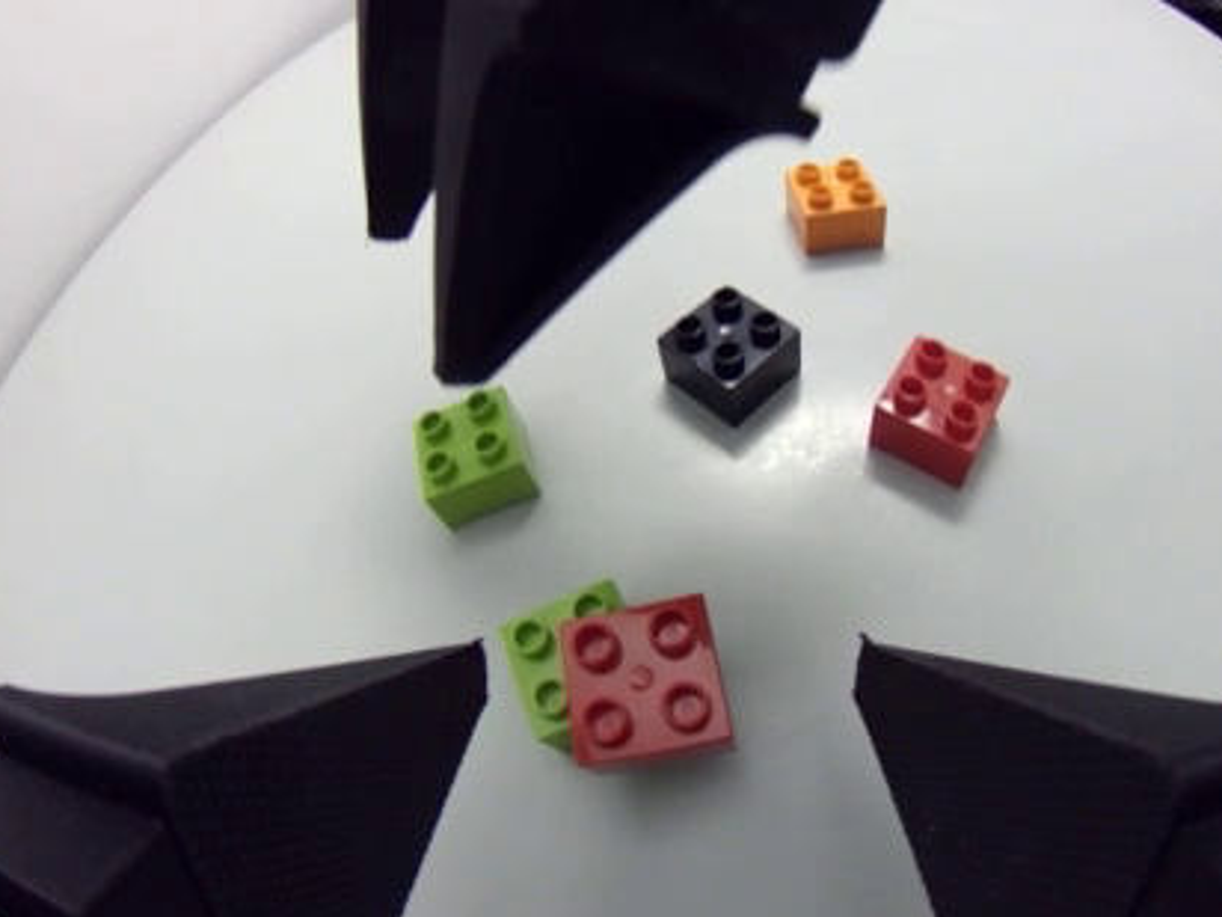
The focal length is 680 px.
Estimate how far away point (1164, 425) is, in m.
0.179
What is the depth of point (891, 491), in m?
0.185
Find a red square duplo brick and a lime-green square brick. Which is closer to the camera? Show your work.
Red square duplo brick: at (648, 710), depth ≈ 12.7 cm
Lime-green square brick: at (470, 443), depth ≈ 19.3 cm
Compare the depths: 12.7 < 19.3
Closer to the camera: red square duplo brick
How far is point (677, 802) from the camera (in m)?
0.151
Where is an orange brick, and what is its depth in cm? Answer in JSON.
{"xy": [837, 209], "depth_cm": 22.2}
